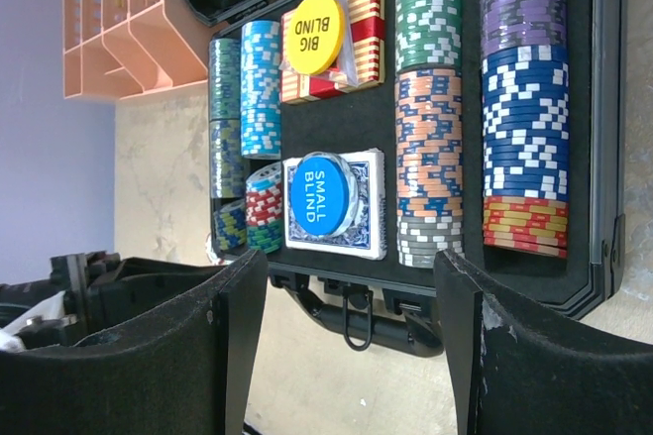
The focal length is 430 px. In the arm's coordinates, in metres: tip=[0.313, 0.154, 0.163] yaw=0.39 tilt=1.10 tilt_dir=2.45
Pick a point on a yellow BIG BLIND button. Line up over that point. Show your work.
Yellow BIG BLIND button: at (315, 33)
Where the gripper would land: (485, 242)
Offset right in the image: about -0.096 m
Offset up in the image: about 0.128 m
Image right, in the arm's axes = (cos(yaw), sin(yaw)) = (cos(0.39), sin(0.39)) = (0.925, 0.380)
Image up, in the arm's axes = (-sin(yaw), cos(yaw)) = (-0.380, 0.925)
Move = offset right * image right + offset up * image up = -0.096 * (0.925, 0.380) + 0.128 * (-0.380, 0.925) = (-0.137, 0.082) m
Goal = tip + move = (0.313, 0.154) + (-0.137, 0.082) = (0.176, 0.236) m
Distance to move = sqrt((-0.137)^2 + 0.082^2) = 0.160 m
Lined up already (within 0.02 m)? 0.160 >= 0.02, so no
